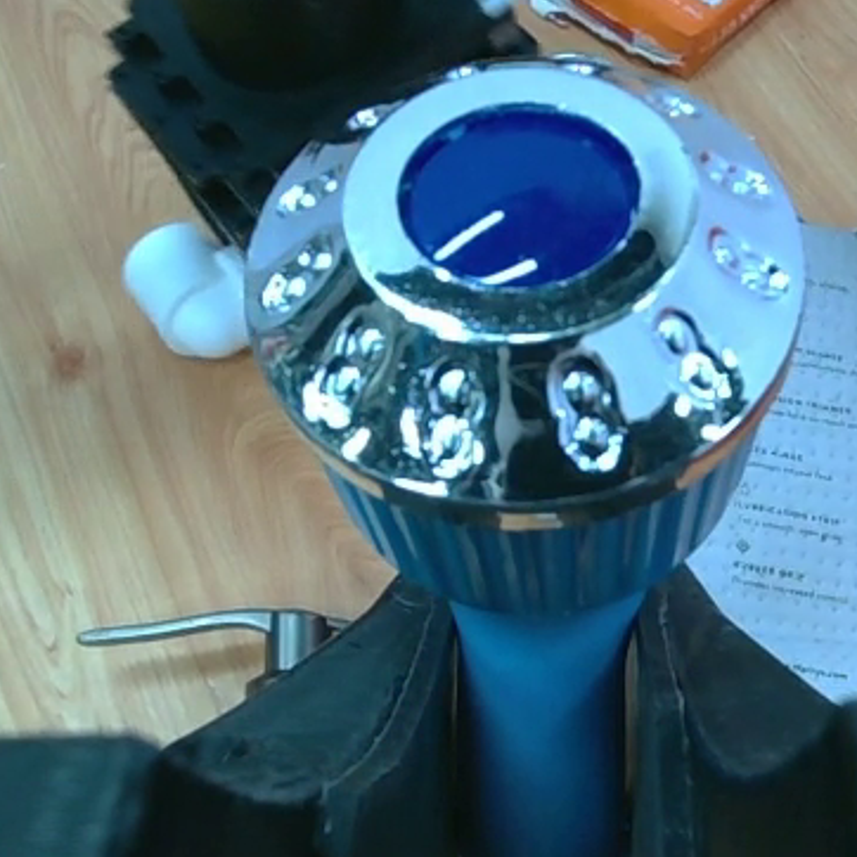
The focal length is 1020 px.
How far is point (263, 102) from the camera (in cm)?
25.4
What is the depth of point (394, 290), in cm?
7.4
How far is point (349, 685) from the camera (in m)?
0.088
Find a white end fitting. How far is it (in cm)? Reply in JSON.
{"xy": [183, 273], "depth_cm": 32.5}
